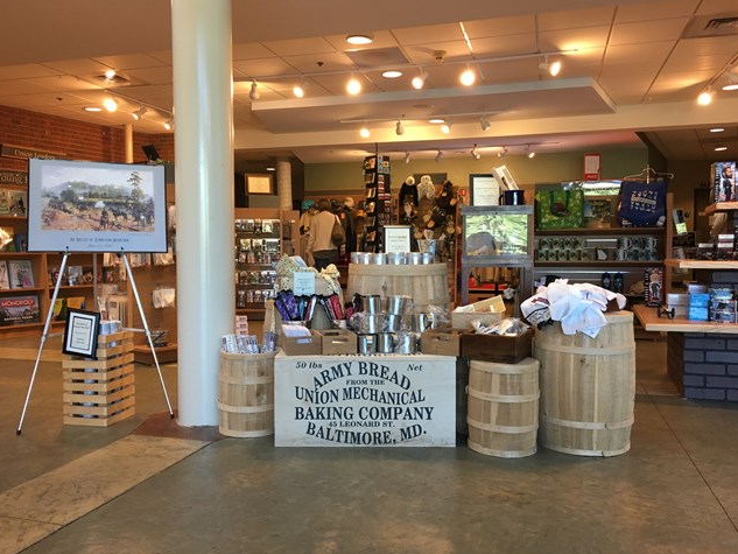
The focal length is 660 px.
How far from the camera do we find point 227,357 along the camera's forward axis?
4032mm

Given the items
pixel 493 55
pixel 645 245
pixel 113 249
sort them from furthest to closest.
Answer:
1. pixel 645 245
2. pixel 493 55
3. pixel 113 249

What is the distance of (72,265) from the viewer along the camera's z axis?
32.4ft

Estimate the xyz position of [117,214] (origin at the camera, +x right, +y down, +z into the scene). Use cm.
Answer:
(-174, -44, 453)

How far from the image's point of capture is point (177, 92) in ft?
13.9

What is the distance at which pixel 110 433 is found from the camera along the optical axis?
422cm

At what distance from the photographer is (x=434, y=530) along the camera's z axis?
275 cm

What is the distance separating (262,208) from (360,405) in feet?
25.4

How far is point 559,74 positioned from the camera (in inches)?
305

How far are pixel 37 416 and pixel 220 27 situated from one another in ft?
9.72

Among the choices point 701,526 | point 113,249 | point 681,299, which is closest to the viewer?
point 701,526

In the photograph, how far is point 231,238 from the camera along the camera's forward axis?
172 inches

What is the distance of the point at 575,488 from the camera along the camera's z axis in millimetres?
3218

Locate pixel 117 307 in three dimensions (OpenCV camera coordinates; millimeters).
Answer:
(-2525, 304, 6563)

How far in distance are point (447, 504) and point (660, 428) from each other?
204 centimetres

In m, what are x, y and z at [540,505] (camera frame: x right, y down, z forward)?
(0.78, 1.05, 3.01)

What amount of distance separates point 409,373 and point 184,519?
1483mm

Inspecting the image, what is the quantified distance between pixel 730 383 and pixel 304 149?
8.08 metres

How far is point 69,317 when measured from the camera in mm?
4409

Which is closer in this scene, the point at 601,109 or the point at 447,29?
the point at 447,29

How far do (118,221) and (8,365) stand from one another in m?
3.09

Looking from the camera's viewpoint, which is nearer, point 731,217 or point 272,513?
point 272,513

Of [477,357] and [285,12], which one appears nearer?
[477,357]
